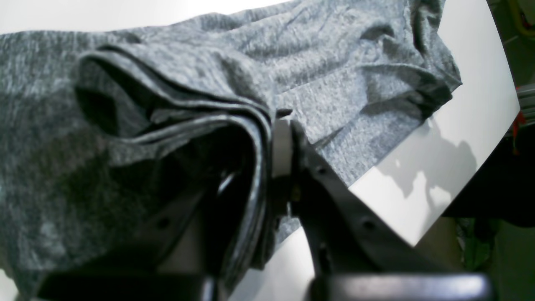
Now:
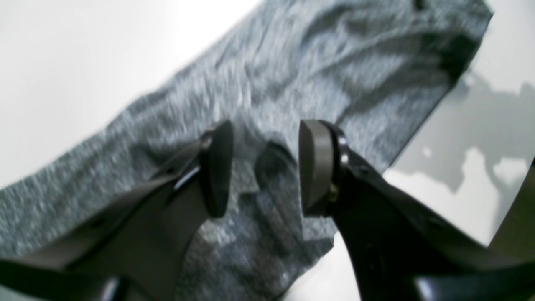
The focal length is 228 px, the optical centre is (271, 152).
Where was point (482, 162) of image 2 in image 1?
[424, 183]
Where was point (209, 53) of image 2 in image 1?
[283, 11]
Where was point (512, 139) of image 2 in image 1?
[443, 175]
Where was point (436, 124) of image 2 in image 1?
[406, 146]
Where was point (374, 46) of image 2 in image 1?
[396, 68]
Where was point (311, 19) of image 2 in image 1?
[369, 26]
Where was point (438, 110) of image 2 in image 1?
[410, 136]
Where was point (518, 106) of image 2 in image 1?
[451, 154]
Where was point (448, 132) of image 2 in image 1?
[411, 154]
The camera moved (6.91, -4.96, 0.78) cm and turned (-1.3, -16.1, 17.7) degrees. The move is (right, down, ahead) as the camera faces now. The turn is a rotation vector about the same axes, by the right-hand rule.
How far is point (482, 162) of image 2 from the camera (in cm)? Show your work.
Match in image 1: (424, 183)
Lens distortion: small
Corrected for the turn = (424, 183) rotated by (1.3, 16.1, -17.7) degrees = (544, 112)
Disparity in x = 544 − 482 = 62 px
Pixels from centre = 544 − 271 = 273 px
Depth = (focal length × move right − pixels from centre × move ahead) ÷ disparity = (228 × 6.91 − 273 × 0.78) ÷ 62 = (1575.48 − 212.94) ÷ 62 = 1362.54 ÷ 62 = 22.0 cm
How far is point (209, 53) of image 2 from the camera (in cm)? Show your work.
Match in image 1: (283, 11)
Lens distortion: small
Corrected for the turn = (283, 11) rotated by (1.3, 16.1, -17.7) degrees = (302, -7)
Disparity in x = 302 − 209 = 93 px
Pixels from centre = 302 − 271 = 31 px
Depth = (focal length × move right − pixels from centre × move ahead) ÷ disparity = (228 × 6.91 − 31 × 0.78) ÷ 93 = (1575.48 − 24.18) ÷ 93 = 1551.3 ÷ 93 = 16.7 cm
